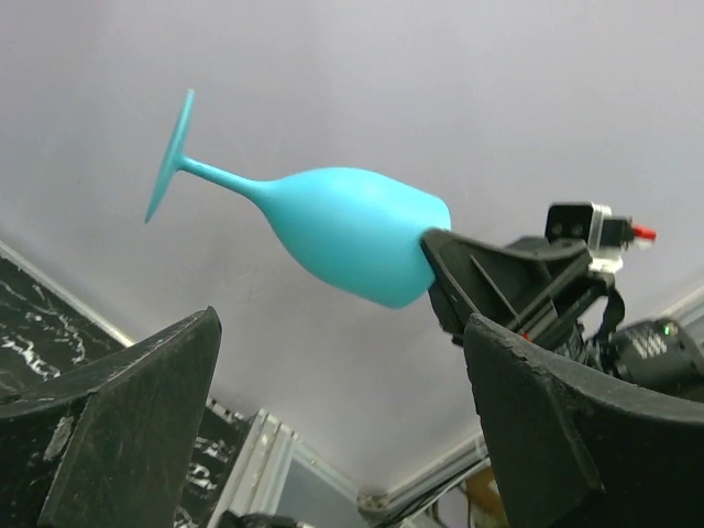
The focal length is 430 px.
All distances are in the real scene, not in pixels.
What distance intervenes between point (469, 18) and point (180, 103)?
1.173 feet

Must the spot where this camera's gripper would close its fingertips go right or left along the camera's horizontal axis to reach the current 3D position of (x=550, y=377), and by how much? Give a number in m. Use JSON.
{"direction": "right", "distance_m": 0.044}

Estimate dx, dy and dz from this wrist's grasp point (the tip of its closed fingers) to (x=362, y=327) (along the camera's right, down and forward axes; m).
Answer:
(0.030, 0.072, 0.501)

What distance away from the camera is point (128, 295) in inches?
27.02

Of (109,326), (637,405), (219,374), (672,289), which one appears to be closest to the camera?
(637,405)

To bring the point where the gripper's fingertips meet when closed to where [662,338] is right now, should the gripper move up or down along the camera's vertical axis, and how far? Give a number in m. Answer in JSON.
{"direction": "down", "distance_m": 0.030}

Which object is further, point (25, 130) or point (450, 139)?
point (25, 130)

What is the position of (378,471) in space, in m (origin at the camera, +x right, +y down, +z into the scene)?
(0.063, 0.371, 0.779)

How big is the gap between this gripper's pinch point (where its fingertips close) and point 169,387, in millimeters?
60

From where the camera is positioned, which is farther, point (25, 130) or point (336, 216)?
point (25, 130)

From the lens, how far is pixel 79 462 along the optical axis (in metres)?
0.073

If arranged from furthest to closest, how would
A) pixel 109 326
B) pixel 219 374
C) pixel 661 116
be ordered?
pixel 219 374 → pixel 109 326 → pixel 661 116

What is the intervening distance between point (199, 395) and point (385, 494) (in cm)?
77.1

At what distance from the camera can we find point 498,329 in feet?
0.400

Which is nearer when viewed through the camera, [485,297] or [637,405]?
[637,405]

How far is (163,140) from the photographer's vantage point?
1.861 ft

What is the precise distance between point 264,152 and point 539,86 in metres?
0.334

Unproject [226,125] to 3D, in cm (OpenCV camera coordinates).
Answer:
(-15.0, -17.9, 54.6)

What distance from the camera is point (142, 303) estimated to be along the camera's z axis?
0.689 metres

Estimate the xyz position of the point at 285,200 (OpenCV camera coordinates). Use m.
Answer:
(-0.033, -0.037, 0.241)

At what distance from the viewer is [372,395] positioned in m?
0.705

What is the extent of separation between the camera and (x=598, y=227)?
31.3 cm

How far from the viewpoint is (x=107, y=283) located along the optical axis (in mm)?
683

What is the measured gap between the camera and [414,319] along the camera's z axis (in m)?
0.631

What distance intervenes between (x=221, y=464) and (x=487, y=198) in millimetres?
534

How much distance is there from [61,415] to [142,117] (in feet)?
1.907

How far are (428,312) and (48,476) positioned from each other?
1.916 ft
